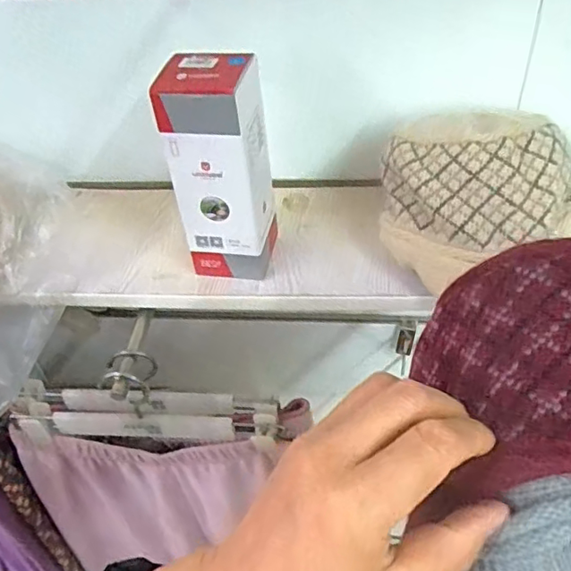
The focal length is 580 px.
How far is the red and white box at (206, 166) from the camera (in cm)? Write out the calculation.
Opposite edges: (200, 53), (228, 277)
Actual size ~ 21.9 cm
Size in pixels = sqrt((228 - 200)**2 + (277 - 53)**2) = 226 px
Distance = focal length * actual size / size in pixels = 580 * 21.9 / 226 = 56.2 cm
